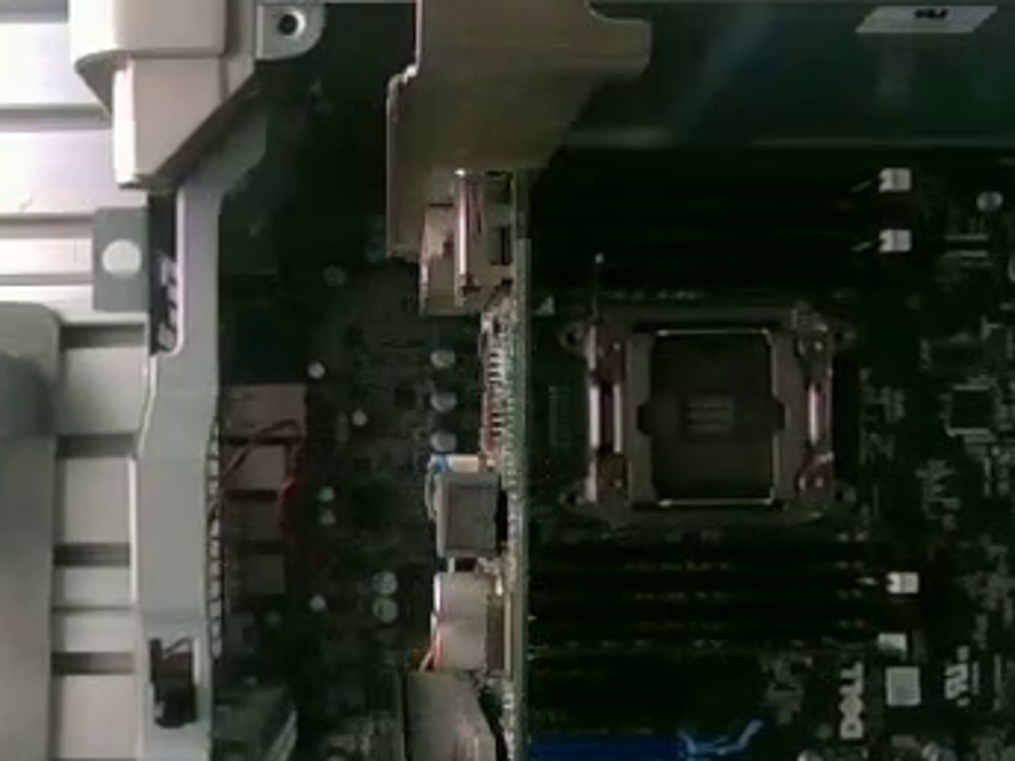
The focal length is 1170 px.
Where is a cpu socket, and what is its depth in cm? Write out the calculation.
Location: (712, 396)
Edges: (589, 414), (831, 409)
Span in the image = √((831 − 589)² + (414 − 409)²) = 242 px
Physical span ≈ 8.3 cm
Depth = focal length × physical span ÷ span in the image = 1170 × 8.3 ÷ 242 = 40.1 cm
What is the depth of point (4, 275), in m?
0.424
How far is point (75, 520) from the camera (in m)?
0.425
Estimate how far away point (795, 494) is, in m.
0.398
